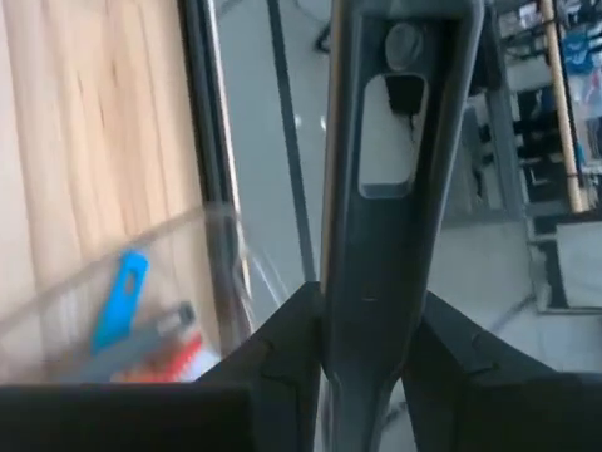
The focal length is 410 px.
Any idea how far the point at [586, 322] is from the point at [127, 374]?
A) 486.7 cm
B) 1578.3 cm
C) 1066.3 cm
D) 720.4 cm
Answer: A)
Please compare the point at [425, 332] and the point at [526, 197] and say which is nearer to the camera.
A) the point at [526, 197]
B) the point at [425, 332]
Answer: B)
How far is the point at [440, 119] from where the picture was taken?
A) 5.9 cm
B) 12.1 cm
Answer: A)
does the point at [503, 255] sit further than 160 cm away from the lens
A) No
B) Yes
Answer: B)
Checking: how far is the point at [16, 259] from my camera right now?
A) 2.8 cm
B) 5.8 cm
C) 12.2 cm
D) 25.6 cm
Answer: D)
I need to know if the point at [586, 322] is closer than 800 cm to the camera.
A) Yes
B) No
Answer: A)
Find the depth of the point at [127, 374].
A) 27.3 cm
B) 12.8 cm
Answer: A)
